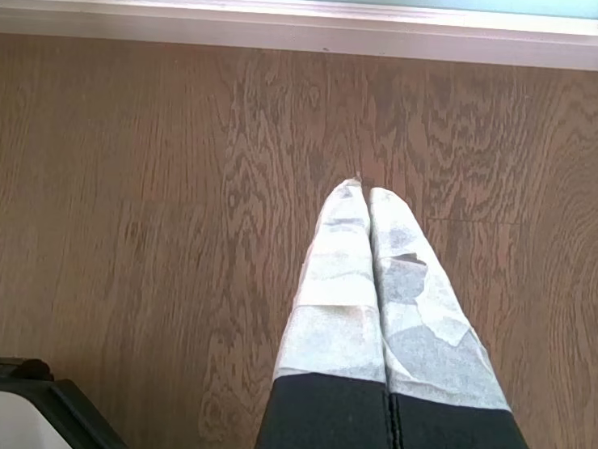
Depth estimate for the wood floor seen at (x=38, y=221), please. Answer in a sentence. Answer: In this image, the depth of the wood floor seen at (x=38, y=221) is roughly 0.662 m.
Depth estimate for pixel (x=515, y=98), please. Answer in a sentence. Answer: In this image, the depth of pixel (x=515, y=98) is roughly 0.671 m.
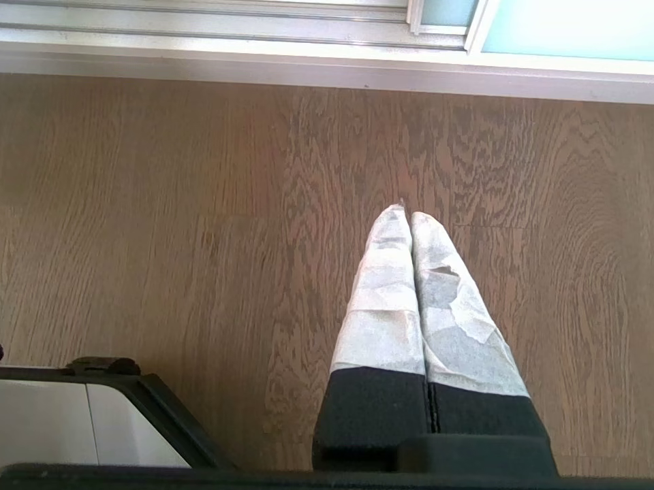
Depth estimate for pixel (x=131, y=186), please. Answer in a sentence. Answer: In this image, the depth of pixel (x=131, y=186) is roughly 0.698 m.
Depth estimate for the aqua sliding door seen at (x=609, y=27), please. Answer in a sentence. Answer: In this image, the depth of the aqua sliding door seen at (x=609, y=27) is roughly 0.527 m.
